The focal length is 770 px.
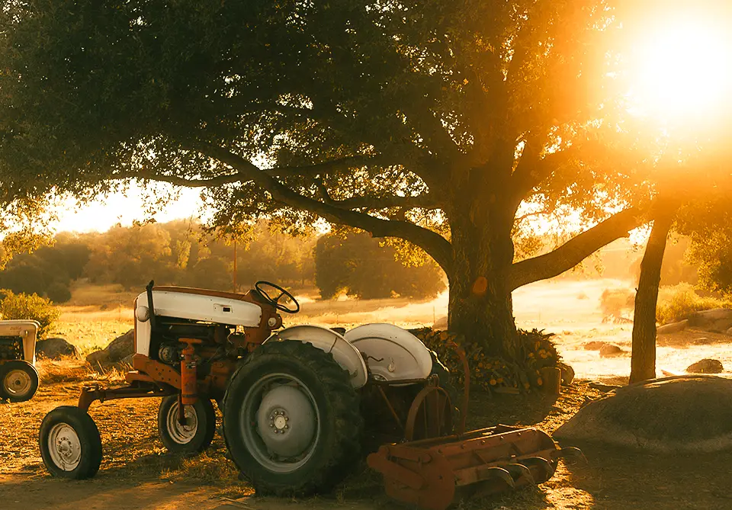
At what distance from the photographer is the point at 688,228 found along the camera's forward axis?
1788 centimetres

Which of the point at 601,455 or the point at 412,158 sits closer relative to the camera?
the point at 601,455

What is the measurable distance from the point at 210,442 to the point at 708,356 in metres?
20.1

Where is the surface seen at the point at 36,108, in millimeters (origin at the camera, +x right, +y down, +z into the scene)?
(-4831, -2145, 11289)

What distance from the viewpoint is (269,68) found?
41.1 ft

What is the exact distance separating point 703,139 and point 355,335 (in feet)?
20.7

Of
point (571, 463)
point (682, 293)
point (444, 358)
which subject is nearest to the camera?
point (571, 463)

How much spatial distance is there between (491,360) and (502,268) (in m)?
1.79

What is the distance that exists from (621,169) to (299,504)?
24.7 feet

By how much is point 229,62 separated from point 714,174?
7.44 meters

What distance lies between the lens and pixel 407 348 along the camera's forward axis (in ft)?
24.9

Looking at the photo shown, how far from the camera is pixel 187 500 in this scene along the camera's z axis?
6.47 m

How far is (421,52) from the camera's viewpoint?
37.7 ft

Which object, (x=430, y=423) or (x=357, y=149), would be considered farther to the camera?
(x=357, y=149)

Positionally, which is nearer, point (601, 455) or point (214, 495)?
point (214, 495)

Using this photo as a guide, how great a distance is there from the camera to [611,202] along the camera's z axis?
583 inches

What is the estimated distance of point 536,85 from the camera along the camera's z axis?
36.2 ft

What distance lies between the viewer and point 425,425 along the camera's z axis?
7.04 m

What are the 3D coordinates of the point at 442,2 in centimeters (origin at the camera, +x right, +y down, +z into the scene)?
(104, -342, 1045)

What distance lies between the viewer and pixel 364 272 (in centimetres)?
7012

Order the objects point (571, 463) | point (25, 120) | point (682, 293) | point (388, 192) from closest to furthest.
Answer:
point (571, 463) < point (25, 120) < point (388, 192) < point (682, 293)

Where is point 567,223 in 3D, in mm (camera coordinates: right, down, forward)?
(5054, -783, 19312)

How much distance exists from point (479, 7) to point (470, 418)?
5.90 m
